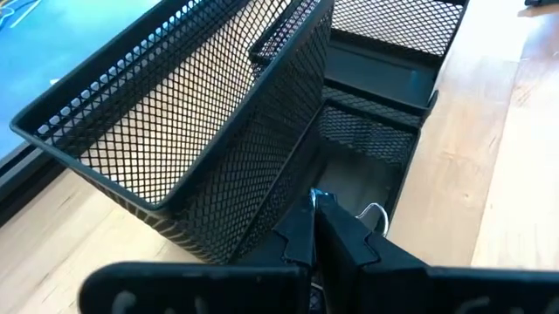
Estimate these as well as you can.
Question: The surface at x=495, y=262 closer than 20 centimetres to the lens?
Answer: yes

Question: Determine the distance from the surface at x=446, y=144 to the surface at x=389, y=150. In centimetres, please. Number only.
Answer: 4.5

Question: What's the depth to the surface at x=494, y=260 (centimetres)? Number only.
Answer: 14.2

Question: Camera distance of the surface at x=389, y=150 (centimetres)? Number only.
Answer: 16.6

Question: Check the photo: how much farther is the surface at x=485, y=58 than the surface at x=446, y=144 (centimetres)? Number only.
Answer: 4.1

Question: Could you work out the distance between the surface at x=60, y=261 and the surface at x=422, y=77 (centimetres)? Number only.
Answer: 26.1

Question: Could you estimate how far the surface at x=60, y=261 is from the camera (centimetres)? Number only.
Answer: 15.3

Question: I'd like to know the distance between the surface at x=494, y=260 and the surface at x=485, y=58. In centimetres, please. Number only.
Answer: 16.2

